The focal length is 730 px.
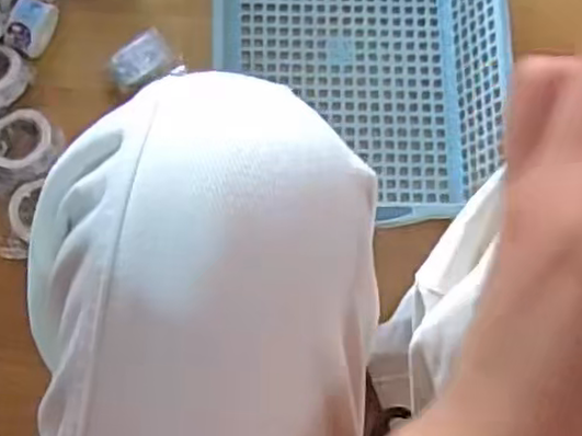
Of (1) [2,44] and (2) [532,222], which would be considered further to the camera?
(1) [2,44]

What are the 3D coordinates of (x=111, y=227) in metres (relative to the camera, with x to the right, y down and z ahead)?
(-0.059, 0.003, 0.235)

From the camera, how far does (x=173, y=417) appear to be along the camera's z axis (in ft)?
0.77

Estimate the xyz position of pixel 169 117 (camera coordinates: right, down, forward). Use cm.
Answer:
(-4.2, -3.4, 24.8)

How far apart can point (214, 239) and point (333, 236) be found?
43mm

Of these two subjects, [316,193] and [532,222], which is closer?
[532,222]

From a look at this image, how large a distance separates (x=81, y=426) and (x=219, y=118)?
0.12 metres

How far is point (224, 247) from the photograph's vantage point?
22.5cm

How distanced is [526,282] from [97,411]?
0.14 m

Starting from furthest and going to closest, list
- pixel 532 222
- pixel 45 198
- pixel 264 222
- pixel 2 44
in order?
pixel 2 44 → pixel 45 198 → pixel 264 222 → pixel 532 222

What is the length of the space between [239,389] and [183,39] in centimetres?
51.7

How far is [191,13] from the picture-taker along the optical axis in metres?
0.70

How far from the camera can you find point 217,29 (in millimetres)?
611

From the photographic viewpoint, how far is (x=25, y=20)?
2.047 feet

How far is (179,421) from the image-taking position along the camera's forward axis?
0.23 metres

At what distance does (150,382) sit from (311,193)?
0.08 meters

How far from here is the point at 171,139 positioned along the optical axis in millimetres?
239

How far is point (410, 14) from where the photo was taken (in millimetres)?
731

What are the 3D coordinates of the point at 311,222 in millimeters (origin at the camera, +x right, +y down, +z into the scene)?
(6, 2, 239)

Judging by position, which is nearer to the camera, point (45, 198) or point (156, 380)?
point (156, 380)

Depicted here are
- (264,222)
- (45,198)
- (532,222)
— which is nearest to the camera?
(532,222)

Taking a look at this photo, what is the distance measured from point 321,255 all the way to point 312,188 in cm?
2.2

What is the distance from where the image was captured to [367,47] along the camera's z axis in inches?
28.50
